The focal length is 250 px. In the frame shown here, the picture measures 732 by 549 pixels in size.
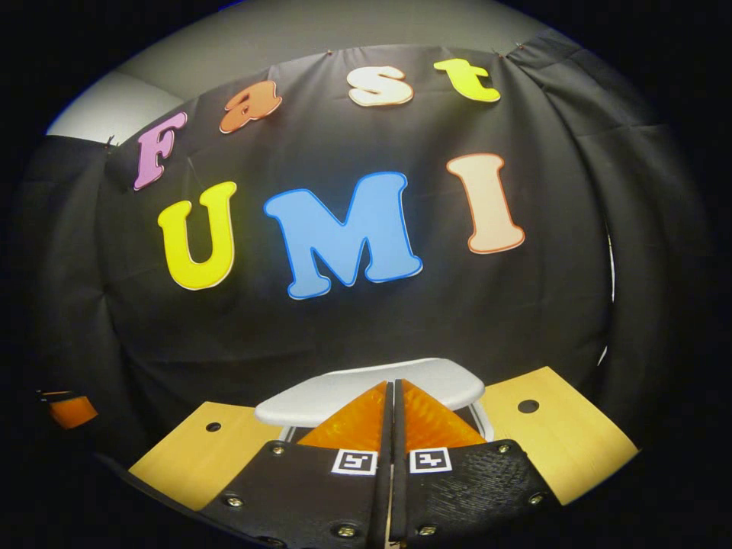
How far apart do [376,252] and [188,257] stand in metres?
0.54

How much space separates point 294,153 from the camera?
54.4 cm

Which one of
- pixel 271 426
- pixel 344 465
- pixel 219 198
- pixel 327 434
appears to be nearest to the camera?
pixel 344 465

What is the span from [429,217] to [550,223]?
35.6 centimetres

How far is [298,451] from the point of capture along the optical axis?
0.06 metres

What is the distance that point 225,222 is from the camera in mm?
563

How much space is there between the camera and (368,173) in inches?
21.46

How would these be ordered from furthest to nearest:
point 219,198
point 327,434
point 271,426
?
point 219,198
point 271,426
point 327,434

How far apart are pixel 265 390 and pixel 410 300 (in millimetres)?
529

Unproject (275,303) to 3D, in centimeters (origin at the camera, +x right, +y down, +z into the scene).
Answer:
(-23.0, 8.2, 58.8)

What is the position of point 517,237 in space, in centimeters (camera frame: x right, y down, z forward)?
(38.9, -11.4, 54.2)

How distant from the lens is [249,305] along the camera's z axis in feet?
1.93

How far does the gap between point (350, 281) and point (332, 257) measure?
0.256 feet

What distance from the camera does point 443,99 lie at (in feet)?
1.63

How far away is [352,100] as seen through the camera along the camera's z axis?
0.52 metres

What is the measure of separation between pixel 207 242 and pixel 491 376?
92.1 cm

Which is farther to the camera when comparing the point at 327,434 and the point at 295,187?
the point at 295,187

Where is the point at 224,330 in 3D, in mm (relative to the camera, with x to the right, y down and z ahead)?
(-409, 174, 599)

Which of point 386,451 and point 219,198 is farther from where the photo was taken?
point 219,198

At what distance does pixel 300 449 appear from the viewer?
6.3 cm

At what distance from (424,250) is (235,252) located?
48.0cm

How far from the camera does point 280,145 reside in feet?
1.77

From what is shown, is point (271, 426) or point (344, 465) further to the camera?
point (271, 426)
